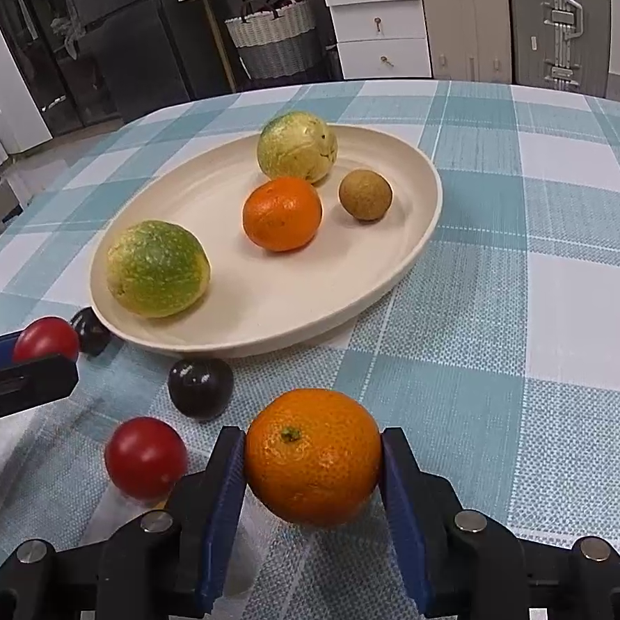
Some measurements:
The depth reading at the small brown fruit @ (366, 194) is 21 cm.
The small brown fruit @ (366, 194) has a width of 3 cm.
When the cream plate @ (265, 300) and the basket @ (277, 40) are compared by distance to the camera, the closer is the cream plate.
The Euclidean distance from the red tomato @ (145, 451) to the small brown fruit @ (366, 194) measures 16 cm.
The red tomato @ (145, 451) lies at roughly 14 cm from the camera.
